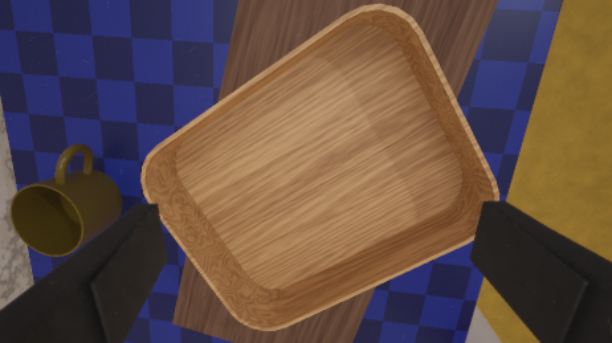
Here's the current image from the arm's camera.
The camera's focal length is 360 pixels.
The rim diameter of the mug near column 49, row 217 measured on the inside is 78 millimetres.
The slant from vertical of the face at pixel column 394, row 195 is 90°.
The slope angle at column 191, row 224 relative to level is 90°.
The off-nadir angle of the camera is 14°.
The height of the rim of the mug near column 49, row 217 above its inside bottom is 72 millimetres.
